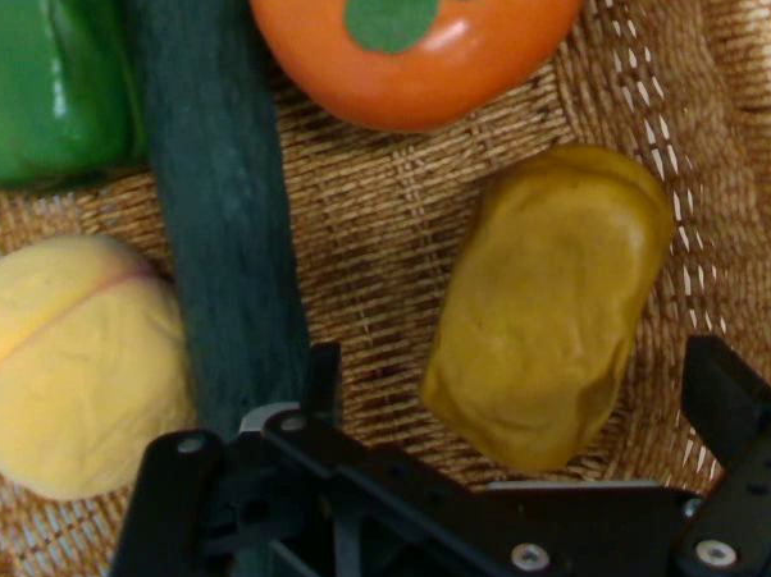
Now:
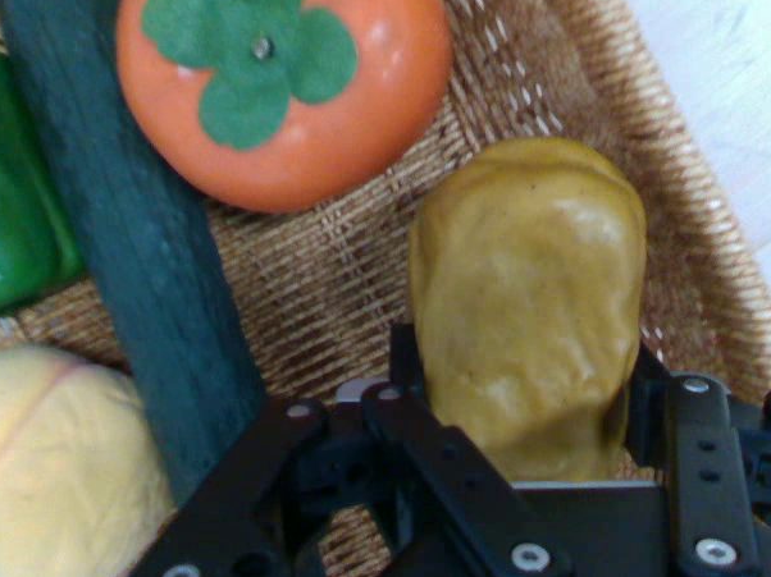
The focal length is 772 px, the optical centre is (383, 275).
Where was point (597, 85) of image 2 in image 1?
[717, 49]
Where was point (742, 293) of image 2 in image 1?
out of view
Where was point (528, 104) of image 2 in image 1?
[632, 67]
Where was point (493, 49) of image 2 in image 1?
[607, 0]
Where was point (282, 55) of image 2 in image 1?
out of view
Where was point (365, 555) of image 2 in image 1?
hidden
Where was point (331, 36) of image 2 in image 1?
out of view
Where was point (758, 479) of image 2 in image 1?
out of view
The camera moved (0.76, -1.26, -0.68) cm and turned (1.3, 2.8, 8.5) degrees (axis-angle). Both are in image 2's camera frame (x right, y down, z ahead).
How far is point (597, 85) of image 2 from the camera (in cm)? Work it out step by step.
Same point in image 1: (717, 49)
Lens distortion: small
Without the rotation = (717, 49) rotated by (-1.3, -2.8, -8.5) degrees = (637, 29)
Disparity in y = 29 − 85 = -56 px
Pixels from centre = 29 − 275 = -246 px
Depth = (focal length × move down − pixels from centre × move ahead) / disparity = (772 × (-1.26) − (-246) × (-0.68)) / (-56) = (-972.72 − 167.28) / (-56) = -1140 / (-56) = 20.4 cm
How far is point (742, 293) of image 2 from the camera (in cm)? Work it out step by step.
Same point in image 1: out of view, so can't triangulate
Depth by eye ≈ 18.8 cm
